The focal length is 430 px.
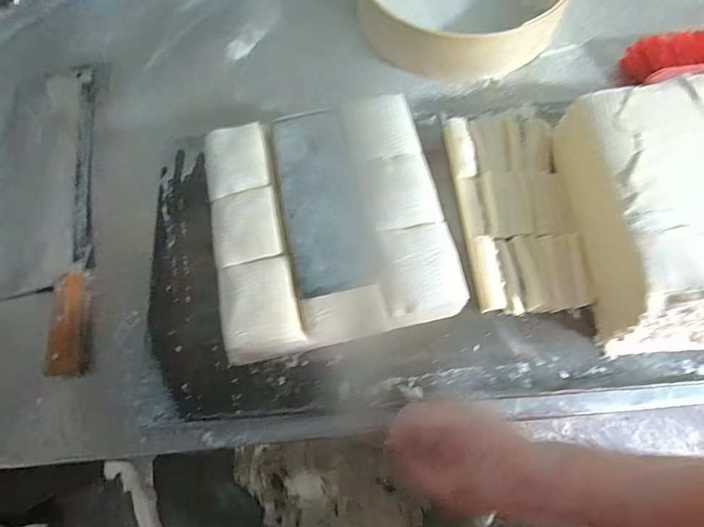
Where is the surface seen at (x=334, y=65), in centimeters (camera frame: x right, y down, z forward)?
(-2.5, -28.9, 62.5)

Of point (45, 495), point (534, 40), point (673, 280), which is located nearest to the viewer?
point (673, 280)

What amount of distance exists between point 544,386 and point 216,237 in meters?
0.370

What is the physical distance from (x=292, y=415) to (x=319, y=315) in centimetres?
13.1

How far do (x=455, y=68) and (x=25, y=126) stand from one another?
605 mm

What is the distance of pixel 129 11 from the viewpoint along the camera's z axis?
686 millimetres

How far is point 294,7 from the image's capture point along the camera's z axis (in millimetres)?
653

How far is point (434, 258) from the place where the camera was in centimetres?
39.7

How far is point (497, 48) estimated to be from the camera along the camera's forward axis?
0.577 m

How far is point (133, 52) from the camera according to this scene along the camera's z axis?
2.146ft

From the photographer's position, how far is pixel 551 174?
1.674ft

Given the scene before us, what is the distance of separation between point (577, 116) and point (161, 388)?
1.779 ft

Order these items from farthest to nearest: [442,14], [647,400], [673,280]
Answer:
[442,14] > [647,400] > [673,280]

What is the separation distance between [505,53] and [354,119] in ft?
0.925

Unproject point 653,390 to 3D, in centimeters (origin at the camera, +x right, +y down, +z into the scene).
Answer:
(31.6, 13.3, 44.8)

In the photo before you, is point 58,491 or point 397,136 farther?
point 58,491

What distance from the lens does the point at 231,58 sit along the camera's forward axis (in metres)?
0.638

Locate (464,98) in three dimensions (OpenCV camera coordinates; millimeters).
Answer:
(160, -235, 607)

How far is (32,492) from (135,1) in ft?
3.633

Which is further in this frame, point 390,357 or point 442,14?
point 442,14

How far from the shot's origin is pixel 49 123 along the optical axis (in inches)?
23.83

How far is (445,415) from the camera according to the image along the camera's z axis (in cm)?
32.6

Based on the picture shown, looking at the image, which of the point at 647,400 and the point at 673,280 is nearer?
the point at 673,280
